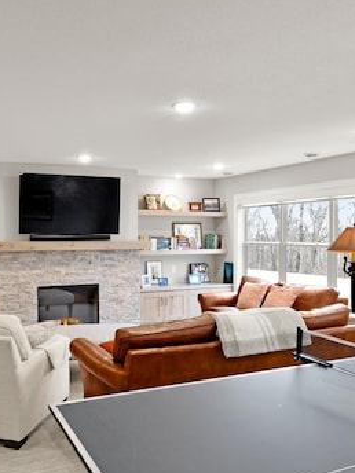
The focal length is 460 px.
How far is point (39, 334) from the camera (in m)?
3.546
